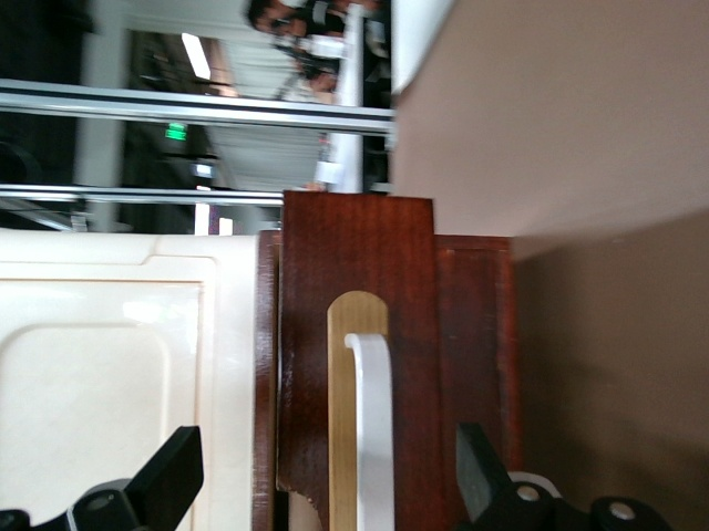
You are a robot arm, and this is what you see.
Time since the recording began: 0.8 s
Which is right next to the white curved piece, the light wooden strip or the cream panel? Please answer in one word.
Strip
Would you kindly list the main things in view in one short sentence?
I can see a cream molded panel, dark reddish wood, a pale wood strip, a white curved handle, metal rails, a green lit sign and black gripper fingers.
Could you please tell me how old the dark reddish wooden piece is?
I'm sorry, but its age can't be told from the photo.
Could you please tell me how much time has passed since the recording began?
0.8 s
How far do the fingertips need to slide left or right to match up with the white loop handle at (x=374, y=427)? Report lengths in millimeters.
right 18 mm
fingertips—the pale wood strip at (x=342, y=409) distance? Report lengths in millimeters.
approx. 24 mm
